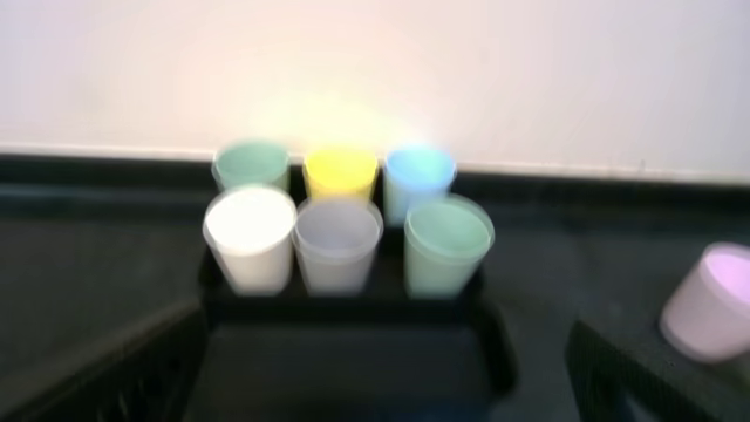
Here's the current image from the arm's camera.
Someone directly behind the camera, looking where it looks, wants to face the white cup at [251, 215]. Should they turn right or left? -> Left
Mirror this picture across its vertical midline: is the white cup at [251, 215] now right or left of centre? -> Right
